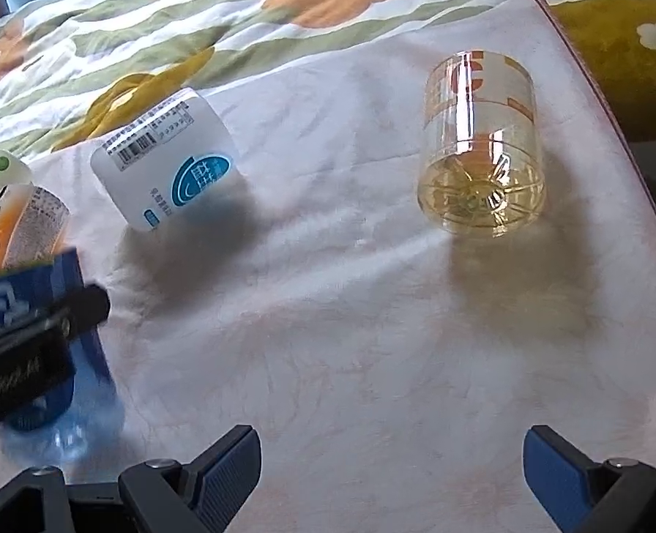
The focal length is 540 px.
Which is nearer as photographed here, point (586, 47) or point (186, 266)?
point (186, 266)

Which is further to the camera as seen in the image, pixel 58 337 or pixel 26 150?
pixel 26 150

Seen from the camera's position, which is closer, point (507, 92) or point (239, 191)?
point (507, 92)

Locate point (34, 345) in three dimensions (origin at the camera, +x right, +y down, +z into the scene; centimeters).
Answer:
(-9.1, 2.2, 14.9)

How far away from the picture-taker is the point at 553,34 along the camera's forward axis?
33.1 cm

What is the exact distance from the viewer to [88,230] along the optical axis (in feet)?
1.146

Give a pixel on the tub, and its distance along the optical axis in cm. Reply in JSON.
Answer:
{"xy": [165, 160], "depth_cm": 29.2}

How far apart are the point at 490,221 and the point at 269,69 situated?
567mm

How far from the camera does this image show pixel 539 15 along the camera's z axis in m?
0.351

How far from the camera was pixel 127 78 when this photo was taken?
84.5 cm

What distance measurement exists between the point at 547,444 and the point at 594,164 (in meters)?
0.199

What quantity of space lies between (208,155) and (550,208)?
18.7 centimetres

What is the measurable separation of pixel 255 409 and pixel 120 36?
0.971 m

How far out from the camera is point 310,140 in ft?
1.103

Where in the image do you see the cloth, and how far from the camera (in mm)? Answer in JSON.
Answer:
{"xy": [381, 332], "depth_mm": 248}

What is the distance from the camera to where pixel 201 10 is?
36.05 inches

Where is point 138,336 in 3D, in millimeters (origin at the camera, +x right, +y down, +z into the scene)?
(-105, 37, 285)

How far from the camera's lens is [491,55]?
0.830ft

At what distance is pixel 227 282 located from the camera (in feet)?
0.950

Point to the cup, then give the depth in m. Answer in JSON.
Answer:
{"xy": [482, 149], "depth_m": 0.224}
